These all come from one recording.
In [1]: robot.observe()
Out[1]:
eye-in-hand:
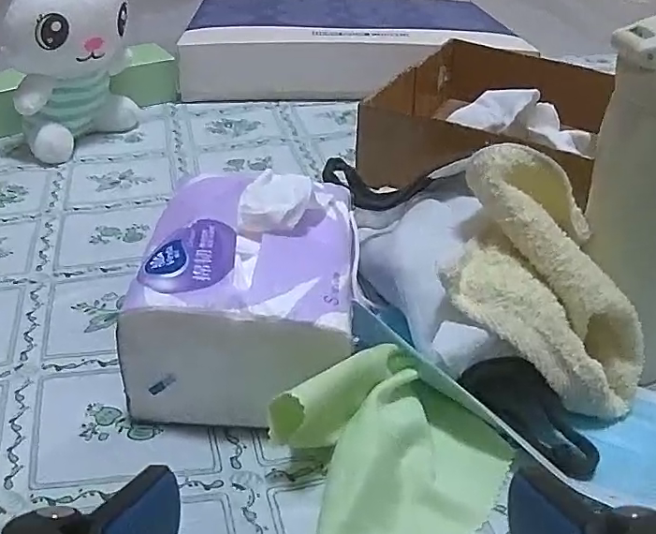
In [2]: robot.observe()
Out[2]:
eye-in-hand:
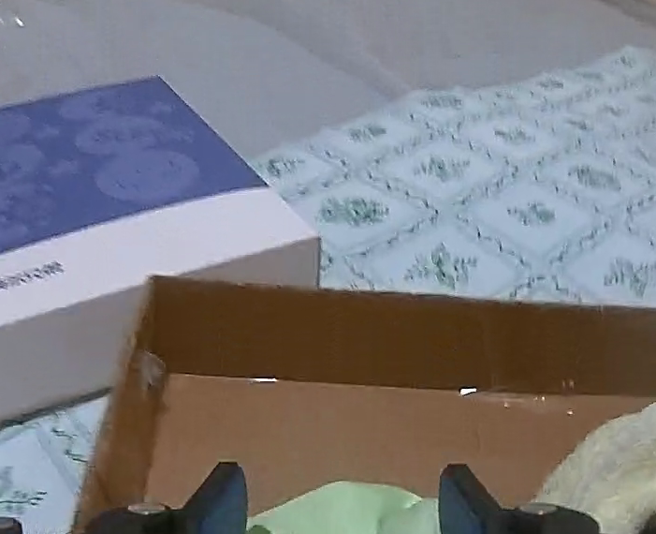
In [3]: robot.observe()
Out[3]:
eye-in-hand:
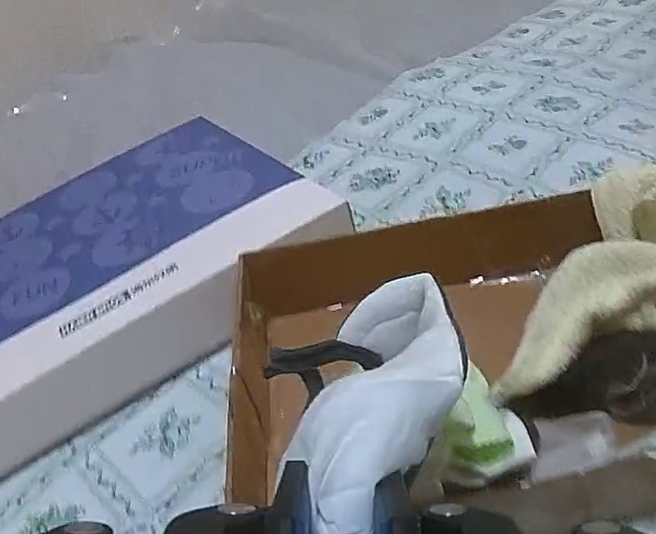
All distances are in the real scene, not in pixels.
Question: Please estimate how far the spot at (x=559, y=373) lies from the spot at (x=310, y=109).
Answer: Roughly 496 millimetres.

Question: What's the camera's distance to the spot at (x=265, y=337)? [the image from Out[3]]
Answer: Roughly 481 millimetres.

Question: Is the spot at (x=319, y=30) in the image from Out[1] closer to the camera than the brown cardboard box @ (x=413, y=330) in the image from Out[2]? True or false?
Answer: False.

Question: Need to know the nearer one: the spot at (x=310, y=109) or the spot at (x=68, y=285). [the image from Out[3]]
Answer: The spot at (x=68, y=285).

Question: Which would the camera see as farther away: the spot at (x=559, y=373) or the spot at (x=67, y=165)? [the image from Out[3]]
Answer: The spot at (x=67, y=165).

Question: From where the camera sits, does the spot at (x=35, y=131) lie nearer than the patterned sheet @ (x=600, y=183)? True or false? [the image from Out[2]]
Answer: True.

